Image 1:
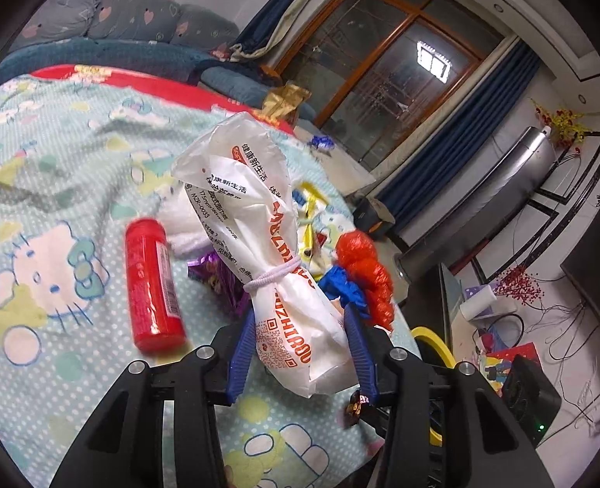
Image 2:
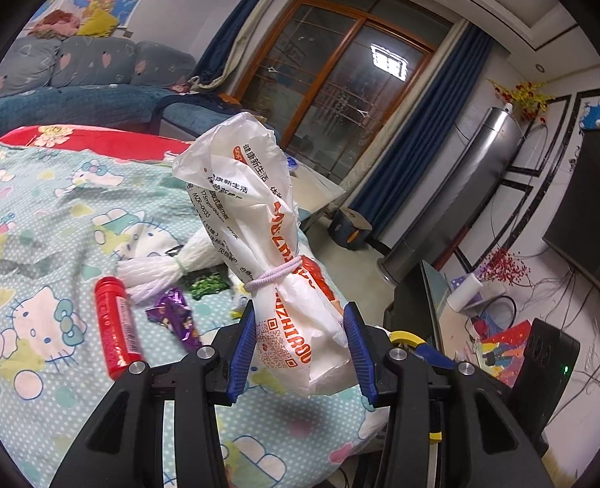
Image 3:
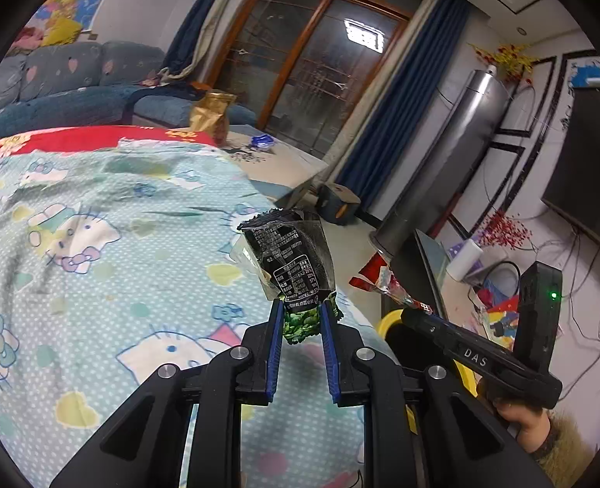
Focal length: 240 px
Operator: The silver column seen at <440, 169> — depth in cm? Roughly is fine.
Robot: 146 centimetres
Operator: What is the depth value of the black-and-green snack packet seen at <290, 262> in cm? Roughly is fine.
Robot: 12 centimetres
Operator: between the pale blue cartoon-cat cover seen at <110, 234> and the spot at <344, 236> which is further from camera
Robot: the spot at <344, 236>
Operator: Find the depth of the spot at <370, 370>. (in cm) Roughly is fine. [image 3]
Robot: 7 centimetres
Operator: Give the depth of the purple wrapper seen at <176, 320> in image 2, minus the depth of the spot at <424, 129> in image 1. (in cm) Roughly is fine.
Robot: -146 centimetres
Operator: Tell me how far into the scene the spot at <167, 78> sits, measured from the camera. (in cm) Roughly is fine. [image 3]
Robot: 168 centimetres
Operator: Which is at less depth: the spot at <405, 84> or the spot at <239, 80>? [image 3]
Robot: the spot at <405, 84>
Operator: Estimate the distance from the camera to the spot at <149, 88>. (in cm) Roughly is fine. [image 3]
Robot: 146 centimetres
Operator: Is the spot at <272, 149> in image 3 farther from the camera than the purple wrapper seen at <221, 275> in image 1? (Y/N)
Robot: Y
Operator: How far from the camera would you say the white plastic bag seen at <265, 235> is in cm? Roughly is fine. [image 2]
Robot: 11 centimetres
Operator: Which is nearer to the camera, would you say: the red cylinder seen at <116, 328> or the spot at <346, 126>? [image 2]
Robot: the red cylinder seen at <116, 328>
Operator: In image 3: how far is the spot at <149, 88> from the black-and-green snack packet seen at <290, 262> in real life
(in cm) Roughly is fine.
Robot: 235 centimetres
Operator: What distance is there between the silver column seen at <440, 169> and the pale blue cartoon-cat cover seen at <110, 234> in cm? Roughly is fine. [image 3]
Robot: 184 centimetres
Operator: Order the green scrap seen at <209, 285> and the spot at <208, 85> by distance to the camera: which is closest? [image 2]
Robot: the green scrap seen at <209, 285>
